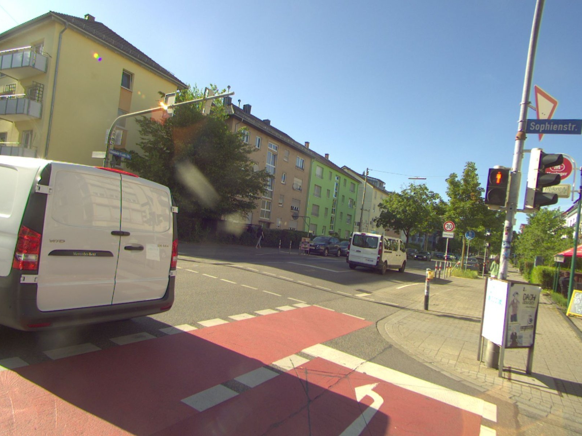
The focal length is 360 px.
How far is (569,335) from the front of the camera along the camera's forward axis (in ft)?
27.1

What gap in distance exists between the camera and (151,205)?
3890mm

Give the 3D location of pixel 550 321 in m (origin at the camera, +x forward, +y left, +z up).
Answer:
(9.74, -6.87, -2.65)

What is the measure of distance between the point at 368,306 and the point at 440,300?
3508 millimetres

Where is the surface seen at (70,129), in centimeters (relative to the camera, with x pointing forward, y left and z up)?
(2253, 1412, 541)

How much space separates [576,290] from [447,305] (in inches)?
263

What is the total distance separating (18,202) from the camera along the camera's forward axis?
3.14 meters

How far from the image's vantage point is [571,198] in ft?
40.1

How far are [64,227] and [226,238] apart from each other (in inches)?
903

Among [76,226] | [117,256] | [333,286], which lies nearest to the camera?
[76,226]

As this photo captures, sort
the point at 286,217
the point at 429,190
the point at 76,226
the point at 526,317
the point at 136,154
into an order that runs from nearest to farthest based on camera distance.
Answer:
the point at 76,226 → the point at 526,317 → the point at 136,154 → the point at 286,217 → the point at 429,190

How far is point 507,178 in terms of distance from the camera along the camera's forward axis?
17.8ft

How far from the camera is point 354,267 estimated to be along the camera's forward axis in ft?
62.6

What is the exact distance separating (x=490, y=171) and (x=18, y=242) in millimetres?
5942

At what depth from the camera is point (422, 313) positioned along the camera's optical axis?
30.4ft

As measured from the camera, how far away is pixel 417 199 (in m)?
52.3

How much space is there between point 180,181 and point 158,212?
761 inches

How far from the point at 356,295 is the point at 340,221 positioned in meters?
49.8

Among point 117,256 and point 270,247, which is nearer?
point 117,256

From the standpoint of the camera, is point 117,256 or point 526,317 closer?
point 117,256

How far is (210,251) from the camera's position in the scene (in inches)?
785

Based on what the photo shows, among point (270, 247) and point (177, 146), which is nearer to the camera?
point (177, 146)

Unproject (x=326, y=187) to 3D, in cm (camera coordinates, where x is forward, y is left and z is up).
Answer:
(5499, -535, 450)
